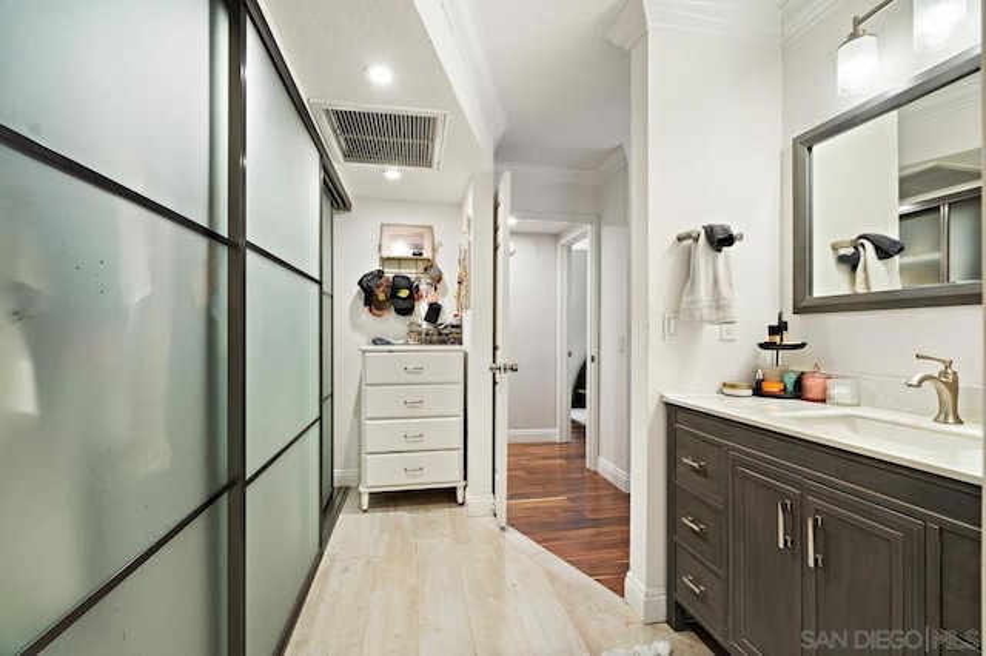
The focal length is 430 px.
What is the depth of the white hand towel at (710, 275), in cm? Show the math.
Edges: (702, 227), (702, 325)
Real span: about 37.6 cm
Span in pixels = 325 - 227 = 98 px
Distance = focal length * real span / span in pixels = 430 * 37.6 / 98 = 165.0 cm
